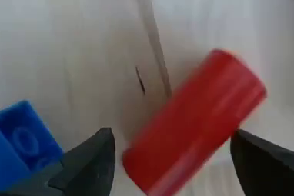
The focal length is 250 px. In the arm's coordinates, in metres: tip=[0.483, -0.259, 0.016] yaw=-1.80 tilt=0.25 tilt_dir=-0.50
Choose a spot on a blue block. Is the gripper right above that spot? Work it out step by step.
Blue block: pixel (5, 144)
Going straight down, the gripper lands at: (176, 139)
Error right in the picture ≈ -0.063 m
Error up in the picture ≈ 0.004 m
Picture right, in the arm's axes = (cos(yaw), sin(yaw)) = (cos(-1.80), sin(-1.80)) = (-0.227, -0.974)
Picture up, in the arm's axes = (-sin(yaw), cos(yaw)) = (0.974, -0.227)
Move = error right × picture right + error up × picture up = -0.063 × (-0.227, -0.974) + 0.004 × (0.974, -0.227) = (0.018, 0.060) m
Target = tip + move = (0.483, -0.259) + (0.018, 0.060) = (0.501, -0.199) m
Length of the move = √(0.018² + 0.060²) = 0.063 m
Lined up (within 0.02 m)? 0.063 ≥ 0.02, so no
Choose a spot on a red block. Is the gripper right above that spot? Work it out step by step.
Red block: pixel (194, 134)
Going straight down, the gripper lands at: (176, 139)
Error right in the picture ≈ 0.005 m
Error up in the picture ≈ 0.006 m
Picture right, in the arm's axes = (cos(yaw), sin(yaw)) = (cos(-1.80), sin(-1.80)) = (-0.227, -0.974)
Picture up, in the arm's axes = (-sin(yaw), cos(yaw)) = (0.974, -0.227)
Move = error right × picture right + error up × picture up = 0.005 × (-0.227, -0.974) + 0.006 × (0.974, -0.227) = (0.005, -0.006) m
Target = tip + move = (0.483, -0.259) + (0.005, -0.006) = (0.488, -0.265) m
Length of the move = √(0.005² + (-0.006)²) = 0.008 m
Lined up (within 0.02 m)? 0.008 < 0.02, so yes
